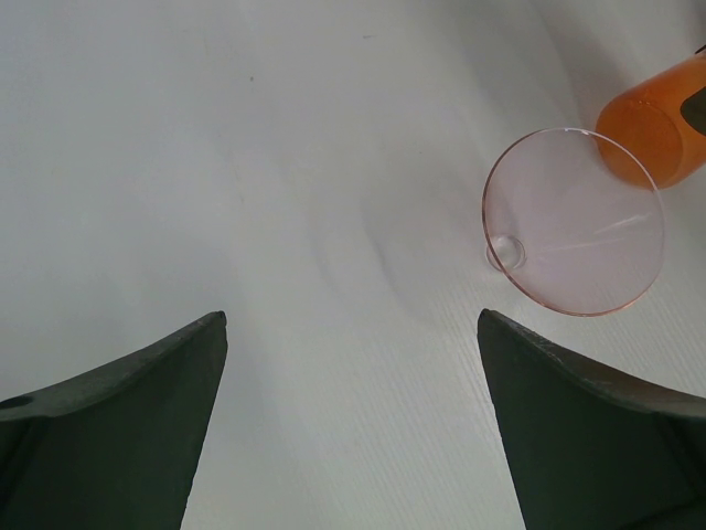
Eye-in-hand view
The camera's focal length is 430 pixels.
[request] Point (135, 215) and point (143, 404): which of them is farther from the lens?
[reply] Comparing point (135, 215) with point (143, 404), the object at greater depth is point (135, 215).
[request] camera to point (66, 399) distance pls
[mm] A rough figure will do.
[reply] The range from the camera to point (66, 399) is 76 millimeters.
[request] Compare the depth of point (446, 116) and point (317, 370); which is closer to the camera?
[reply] In the comparison between point (446, 116) and point (317, 370), the closer to the camera is point (317, 370).
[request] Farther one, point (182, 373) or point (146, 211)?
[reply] From the camera's viewpoint, the farther of point (182, 373) and point (146, 211) is point (146, 211).
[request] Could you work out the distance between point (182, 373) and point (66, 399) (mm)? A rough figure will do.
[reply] Going straight from point (182, 373) to point (66, 399) covers 36 millimeters.
